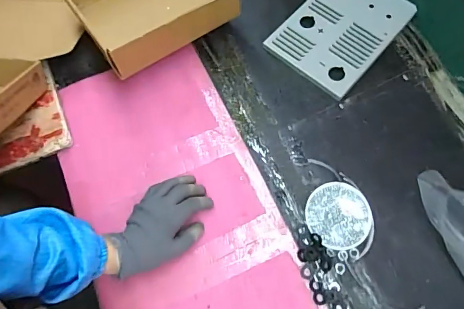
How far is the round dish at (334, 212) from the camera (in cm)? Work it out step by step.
Endpoints: (339, 181), (339, 251)
Physical size ≈ 10.6 cm
Size in pixels = 251 - 181 = 70 px
Focal length ≈ 390 px
Distance = focal length × physical size / size in pixels = 390 × 10.6 / 70 = 59.1 cm
